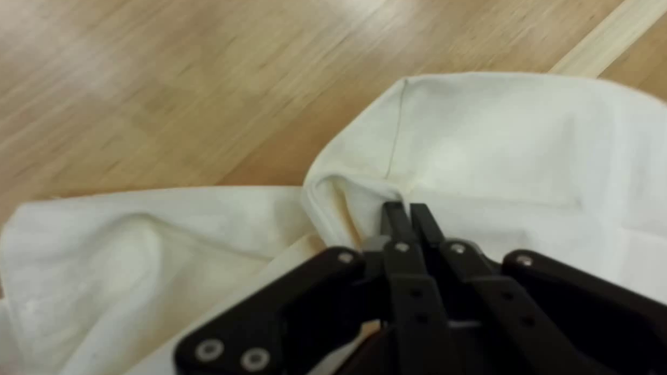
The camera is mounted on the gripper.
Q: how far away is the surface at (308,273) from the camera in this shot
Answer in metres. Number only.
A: 0.110
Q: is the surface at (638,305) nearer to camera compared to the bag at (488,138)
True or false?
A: True.
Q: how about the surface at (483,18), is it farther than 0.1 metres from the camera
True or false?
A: True.
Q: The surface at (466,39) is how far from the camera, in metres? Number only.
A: 0.212
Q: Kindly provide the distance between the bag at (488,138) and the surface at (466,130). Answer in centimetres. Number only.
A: 1.2
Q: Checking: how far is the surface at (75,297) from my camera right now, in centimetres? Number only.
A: 16.5
